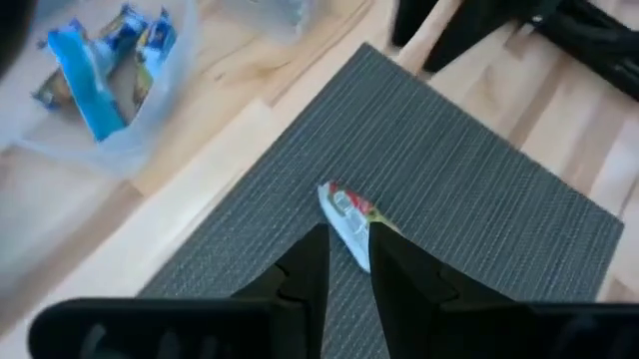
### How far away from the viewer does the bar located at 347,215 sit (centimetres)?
29cm

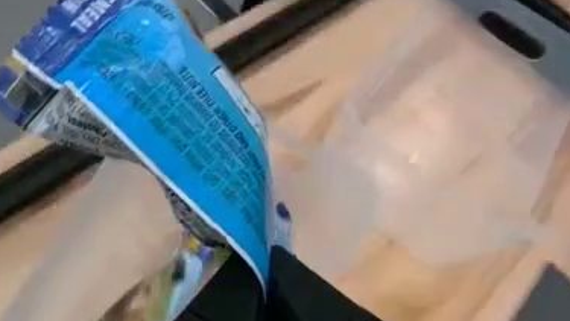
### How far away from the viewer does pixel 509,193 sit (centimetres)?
41cm

